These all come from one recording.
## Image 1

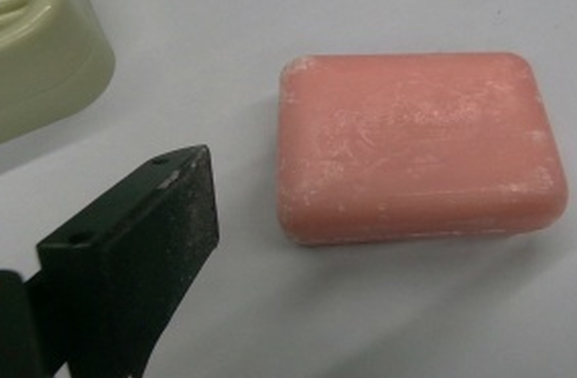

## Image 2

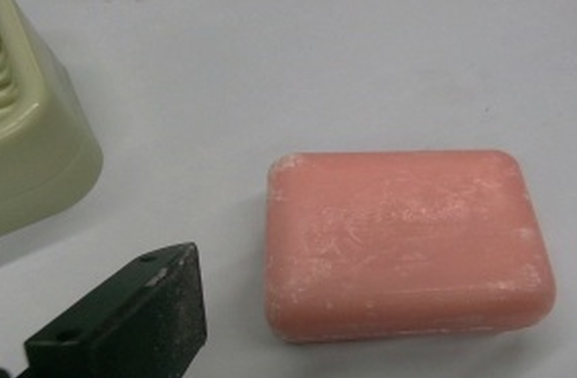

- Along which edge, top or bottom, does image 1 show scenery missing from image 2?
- bottom
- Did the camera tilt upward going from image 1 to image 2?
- yes
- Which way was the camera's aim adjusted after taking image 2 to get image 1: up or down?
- down
